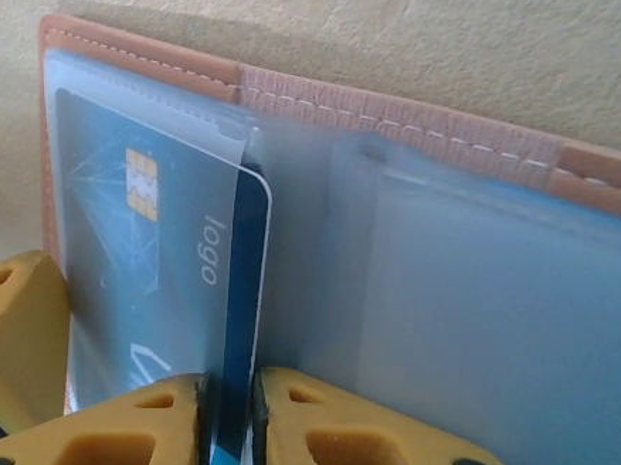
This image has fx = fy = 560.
Q1. The card holder at (417, 128) is fixed in place; which horizontal direction should the blue credit card at (153, 240) be shifted to reach it?
(A) right
(B) left
A1. (A) right

Q2. Which direction on screen, down or up, brings the blue credit card at (153, 240) to the card holder at (417, 128)?
(A) down
(B) up
A2. (B) up

